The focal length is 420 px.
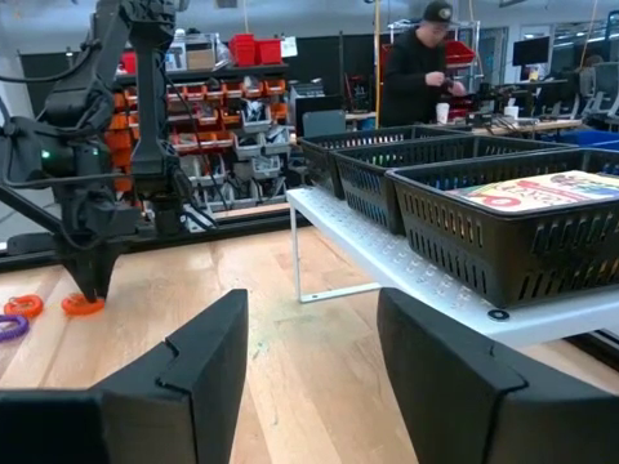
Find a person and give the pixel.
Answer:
[414,67]

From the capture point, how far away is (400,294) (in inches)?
4.03

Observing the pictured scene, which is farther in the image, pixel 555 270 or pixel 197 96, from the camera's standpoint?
pixel 197 96

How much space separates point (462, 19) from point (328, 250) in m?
5.22

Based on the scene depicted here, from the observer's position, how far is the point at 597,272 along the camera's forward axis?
0.21 metres

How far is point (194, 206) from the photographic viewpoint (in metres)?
0.74

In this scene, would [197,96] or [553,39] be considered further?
[553,39]

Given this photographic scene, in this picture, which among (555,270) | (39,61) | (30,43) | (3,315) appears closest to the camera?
(555,270)

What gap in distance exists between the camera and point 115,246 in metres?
0.51

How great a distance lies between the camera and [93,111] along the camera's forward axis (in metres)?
0.48

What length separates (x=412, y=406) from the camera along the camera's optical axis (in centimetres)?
8.7

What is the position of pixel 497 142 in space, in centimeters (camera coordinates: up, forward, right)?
(8.1, 39.1, 16.8)

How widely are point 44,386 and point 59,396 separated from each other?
437mm

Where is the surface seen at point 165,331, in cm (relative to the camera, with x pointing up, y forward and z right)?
(-11.4, 46.2, -16.5)

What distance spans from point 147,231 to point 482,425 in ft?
2.33

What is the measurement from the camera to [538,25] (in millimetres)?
4884

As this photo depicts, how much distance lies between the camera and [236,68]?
2194mm

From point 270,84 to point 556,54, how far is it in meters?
4.18
